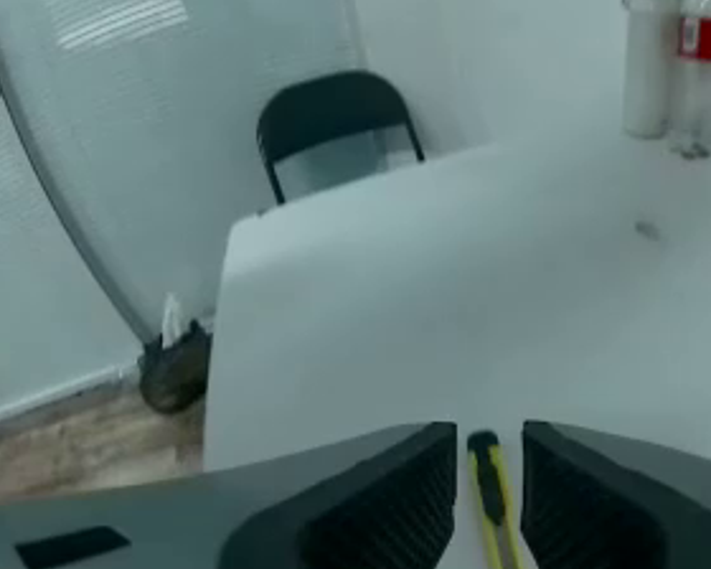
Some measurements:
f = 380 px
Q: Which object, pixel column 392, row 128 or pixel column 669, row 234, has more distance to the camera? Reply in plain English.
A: Pixel column 392, row 128, by depth.
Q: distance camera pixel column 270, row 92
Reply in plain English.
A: Estimated at 44.6 in.
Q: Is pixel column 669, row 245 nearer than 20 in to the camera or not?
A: Yes.
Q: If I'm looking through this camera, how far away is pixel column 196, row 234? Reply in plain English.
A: 52.8 in.
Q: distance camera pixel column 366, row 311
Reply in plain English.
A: Looks like 12.1 in.
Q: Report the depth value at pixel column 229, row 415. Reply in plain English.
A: 10.8 in.
